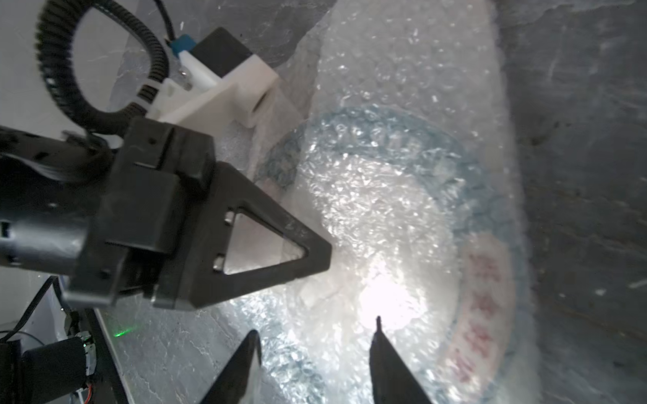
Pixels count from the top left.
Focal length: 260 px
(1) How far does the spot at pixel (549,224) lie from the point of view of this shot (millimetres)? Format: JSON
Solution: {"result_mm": 123}
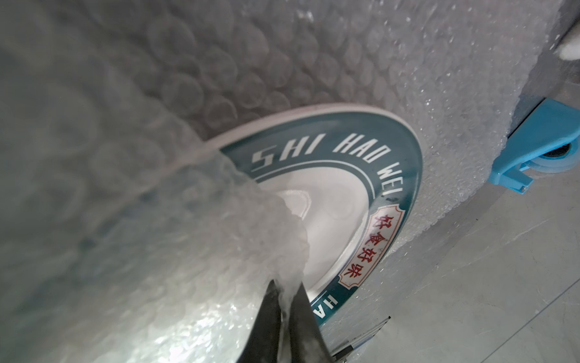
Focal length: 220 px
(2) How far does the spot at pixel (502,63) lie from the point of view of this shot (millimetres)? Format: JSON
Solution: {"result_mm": 141}
